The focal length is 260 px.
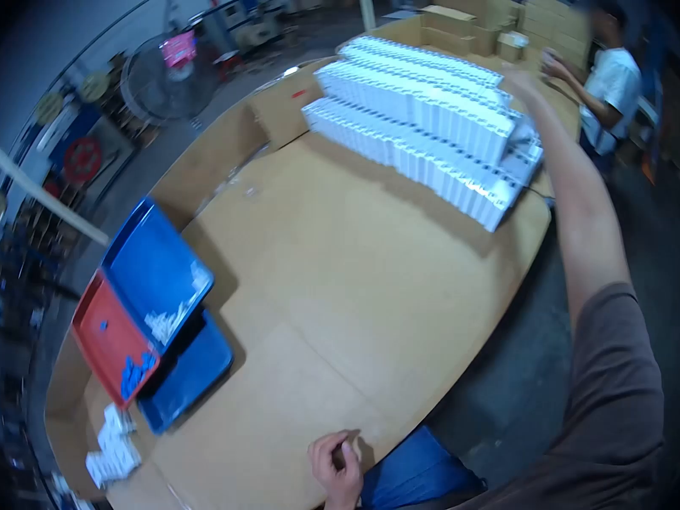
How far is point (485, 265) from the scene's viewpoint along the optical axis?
454 mm

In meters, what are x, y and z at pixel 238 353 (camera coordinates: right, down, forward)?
(-0.214, 0.208, 0.497)

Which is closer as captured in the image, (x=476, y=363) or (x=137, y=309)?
(x=137, y=309)

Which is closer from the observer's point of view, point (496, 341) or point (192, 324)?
point (192, 324)

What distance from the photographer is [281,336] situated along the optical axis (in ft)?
1.631

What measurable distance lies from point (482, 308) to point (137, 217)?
31.87 inches

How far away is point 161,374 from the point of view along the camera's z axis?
20.36 inches

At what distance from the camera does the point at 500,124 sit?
1.254 ft

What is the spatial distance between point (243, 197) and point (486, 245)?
1.943ft

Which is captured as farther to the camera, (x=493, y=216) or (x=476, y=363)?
(x=476, y=363)

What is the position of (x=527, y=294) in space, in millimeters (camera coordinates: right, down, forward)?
(851, 173, 953)

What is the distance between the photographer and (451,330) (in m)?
0.427

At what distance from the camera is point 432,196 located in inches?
21.19

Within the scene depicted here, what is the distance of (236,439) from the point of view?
0.413 m

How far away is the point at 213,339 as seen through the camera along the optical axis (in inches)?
19.49

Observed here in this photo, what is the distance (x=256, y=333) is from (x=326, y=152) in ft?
1.602

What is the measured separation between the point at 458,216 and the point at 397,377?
0.341 m

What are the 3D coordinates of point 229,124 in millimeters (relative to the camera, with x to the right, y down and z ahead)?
(-293, -352, 595)

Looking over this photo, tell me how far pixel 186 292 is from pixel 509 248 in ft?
2.287

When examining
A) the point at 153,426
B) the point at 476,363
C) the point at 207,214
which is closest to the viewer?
the point at 153,426

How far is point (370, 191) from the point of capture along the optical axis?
1.888ft

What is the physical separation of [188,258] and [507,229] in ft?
2.261

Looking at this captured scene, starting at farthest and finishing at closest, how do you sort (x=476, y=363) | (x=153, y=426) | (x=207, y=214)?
(x=476, y=363) > (x=207, y=214) > (x=153, y=426)
